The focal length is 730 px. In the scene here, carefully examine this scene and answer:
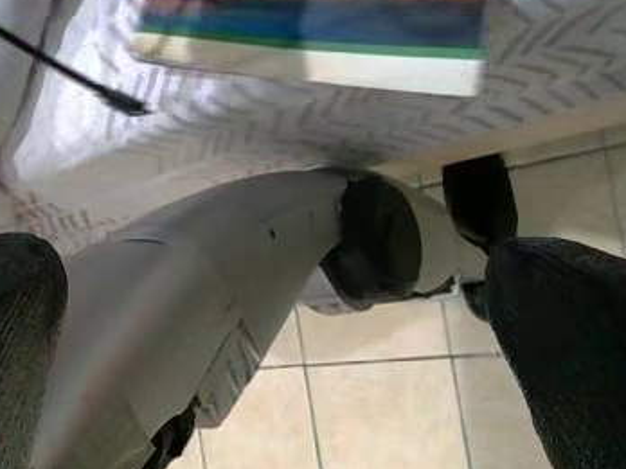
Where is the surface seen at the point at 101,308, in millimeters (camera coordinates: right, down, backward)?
(-76, 27, -255)

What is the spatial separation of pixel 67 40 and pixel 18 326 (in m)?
0.402

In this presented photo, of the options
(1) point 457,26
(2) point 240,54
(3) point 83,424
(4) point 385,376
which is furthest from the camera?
(4) point 385,376

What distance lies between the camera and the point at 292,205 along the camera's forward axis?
1.222 feet

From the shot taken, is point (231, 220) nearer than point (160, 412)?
No

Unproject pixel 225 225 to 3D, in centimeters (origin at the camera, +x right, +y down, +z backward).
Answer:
(-3.9, -0.4, -32.2)

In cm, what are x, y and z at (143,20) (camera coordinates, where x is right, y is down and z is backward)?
(-9.9, -12.4, -40.9)

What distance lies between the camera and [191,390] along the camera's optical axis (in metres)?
0.276

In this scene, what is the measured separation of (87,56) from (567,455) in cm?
40.6

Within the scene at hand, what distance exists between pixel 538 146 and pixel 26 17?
525mm

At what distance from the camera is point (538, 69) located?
0.387 metres

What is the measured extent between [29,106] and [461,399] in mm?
578

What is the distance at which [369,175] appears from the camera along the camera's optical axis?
449 millimetres

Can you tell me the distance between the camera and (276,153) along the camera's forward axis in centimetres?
51.1

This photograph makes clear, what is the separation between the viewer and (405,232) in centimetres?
44.7

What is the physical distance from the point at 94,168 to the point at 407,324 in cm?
46.3

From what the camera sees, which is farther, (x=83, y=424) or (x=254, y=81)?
(x=254, y=81)

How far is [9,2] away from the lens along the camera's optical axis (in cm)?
40.8

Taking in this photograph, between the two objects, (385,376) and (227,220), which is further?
(385,376)

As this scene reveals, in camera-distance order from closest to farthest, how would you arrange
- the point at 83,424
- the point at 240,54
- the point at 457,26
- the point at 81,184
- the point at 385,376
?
the point at 83,424 → the point at 457,26 → the point at 240,54 → the point at 81,184 → the point at 385,376

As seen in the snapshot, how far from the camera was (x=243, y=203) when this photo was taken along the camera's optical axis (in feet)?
1.145

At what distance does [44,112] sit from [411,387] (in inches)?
21.80

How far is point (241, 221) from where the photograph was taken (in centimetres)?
33.2
